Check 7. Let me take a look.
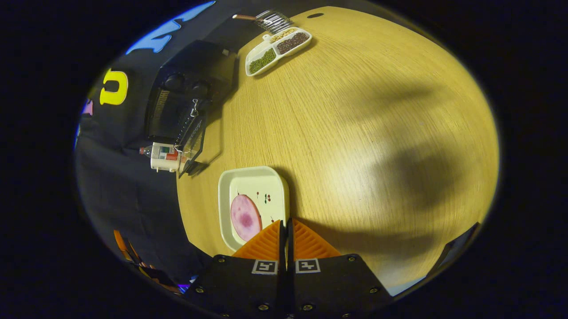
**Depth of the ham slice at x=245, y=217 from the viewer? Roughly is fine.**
19 centimetres

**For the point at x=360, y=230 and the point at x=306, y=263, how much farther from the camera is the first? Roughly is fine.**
4 centimetres

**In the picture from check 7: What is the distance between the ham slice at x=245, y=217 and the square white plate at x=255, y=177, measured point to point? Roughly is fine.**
7 centimetres

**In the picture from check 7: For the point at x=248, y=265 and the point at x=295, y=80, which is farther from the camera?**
the point at x=295, y=80

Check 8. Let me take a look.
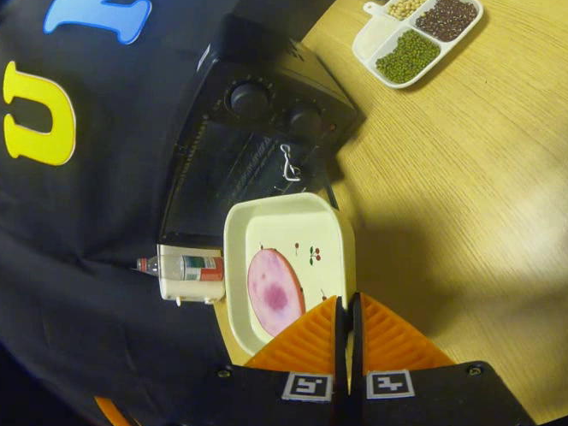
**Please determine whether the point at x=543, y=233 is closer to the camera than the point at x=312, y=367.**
no

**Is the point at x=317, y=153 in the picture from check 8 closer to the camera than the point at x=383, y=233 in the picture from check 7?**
no

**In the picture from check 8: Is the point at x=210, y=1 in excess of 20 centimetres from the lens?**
yes

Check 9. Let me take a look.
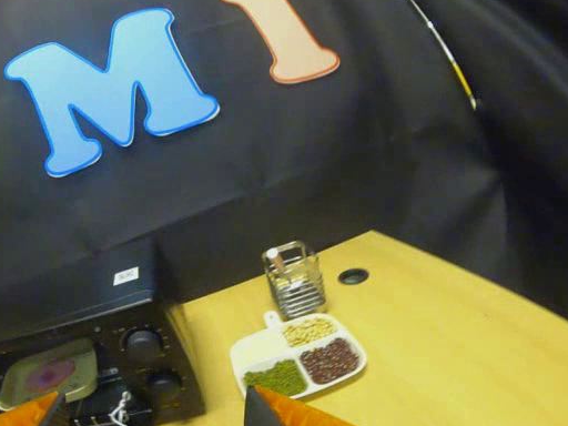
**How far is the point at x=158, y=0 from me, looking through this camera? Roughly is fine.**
56 centimetres

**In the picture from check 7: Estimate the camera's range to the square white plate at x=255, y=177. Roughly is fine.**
19 centimetres

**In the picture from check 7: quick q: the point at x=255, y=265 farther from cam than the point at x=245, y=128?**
no

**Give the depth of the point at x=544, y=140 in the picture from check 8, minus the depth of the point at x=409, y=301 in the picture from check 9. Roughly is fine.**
-41 centimetres

